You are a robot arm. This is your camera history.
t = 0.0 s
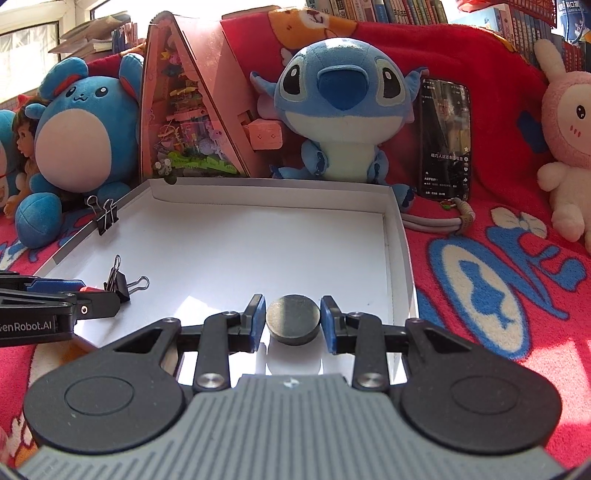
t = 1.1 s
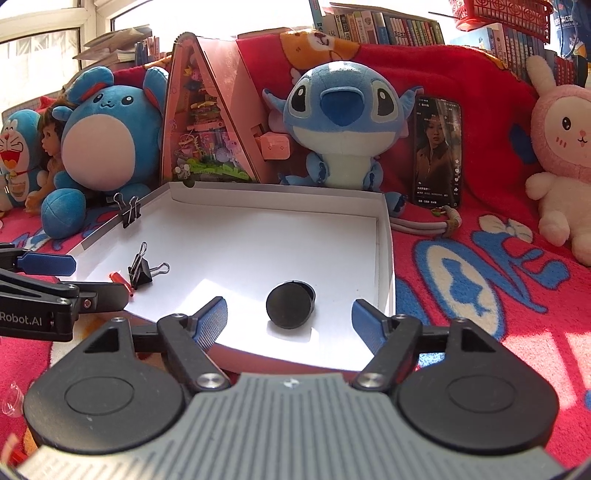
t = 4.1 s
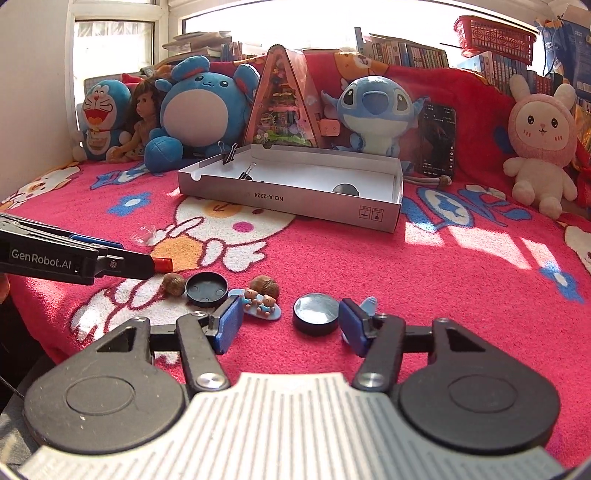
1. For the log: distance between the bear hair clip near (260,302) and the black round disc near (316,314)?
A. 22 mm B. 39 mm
B
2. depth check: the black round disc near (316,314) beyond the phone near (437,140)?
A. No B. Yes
A
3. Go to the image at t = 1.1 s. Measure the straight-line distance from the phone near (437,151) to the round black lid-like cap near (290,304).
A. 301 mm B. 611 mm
A
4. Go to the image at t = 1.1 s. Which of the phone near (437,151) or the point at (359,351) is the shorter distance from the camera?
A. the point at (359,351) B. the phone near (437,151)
A
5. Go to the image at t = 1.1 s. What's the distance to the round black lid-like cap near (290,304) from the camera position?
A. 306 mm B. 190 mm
B
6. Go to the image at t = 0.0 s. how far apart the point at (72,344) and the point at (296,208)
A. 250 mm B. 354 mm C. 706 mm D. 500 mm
A
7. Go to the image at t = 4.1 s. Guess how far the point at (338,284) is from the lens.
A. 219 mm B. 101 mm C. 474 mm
A
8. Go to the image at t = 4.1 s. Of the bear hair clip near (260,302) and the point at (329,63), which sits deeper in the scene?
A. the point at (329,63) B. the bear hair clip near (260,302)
A
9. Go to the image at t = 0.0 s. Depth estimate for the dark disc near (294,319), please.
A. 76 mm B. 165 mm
B
